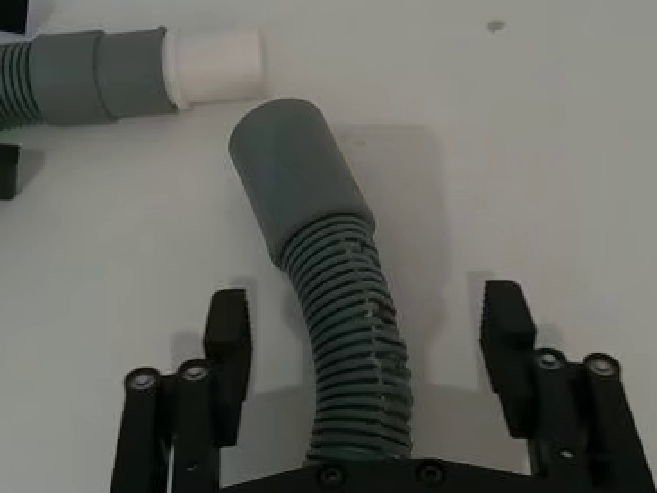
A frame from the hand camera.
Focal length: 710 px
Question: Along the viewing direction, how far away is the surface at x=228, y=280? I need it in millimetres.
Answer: 174 mm.

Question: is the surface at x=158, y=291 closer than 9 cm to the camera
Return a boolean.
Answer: False

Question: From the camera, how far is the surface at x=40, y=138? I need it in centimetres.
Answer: 19.7 cm.

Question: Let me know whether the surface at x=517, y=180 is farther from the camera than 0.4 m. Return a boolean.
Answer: False

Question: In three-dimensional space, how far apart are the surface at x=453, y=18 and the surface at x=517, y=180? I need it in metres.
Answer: 0.055 m.

